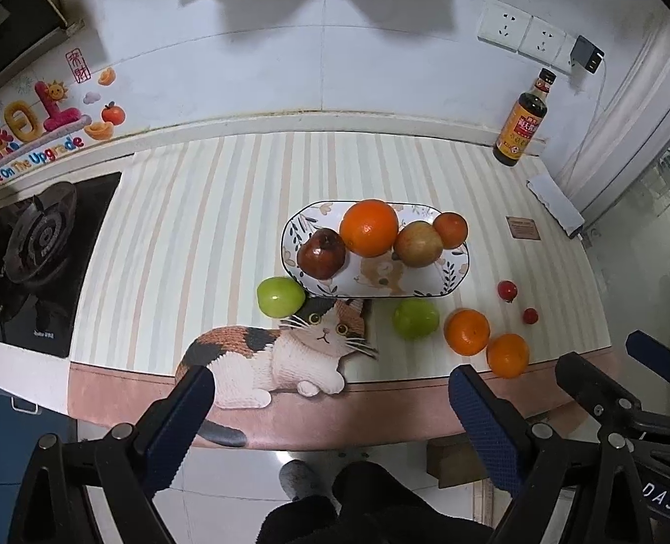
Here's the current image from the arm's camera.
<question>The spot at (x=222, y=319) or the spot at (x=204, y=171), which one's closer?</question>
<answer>the spot at (x=222, y=319)</answer>
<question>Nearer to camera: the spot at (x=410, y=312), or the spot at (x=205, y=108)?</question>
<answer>the spot at (x=410, y=312)</answer>
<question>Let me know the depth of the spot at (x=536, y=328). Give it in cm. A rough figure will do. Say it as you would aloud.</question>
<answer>forty-one centimetres</answer>
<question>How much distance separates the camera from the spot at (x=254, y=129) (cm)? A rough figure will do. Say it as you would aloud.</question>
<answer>fifty-five centimetres</answer>
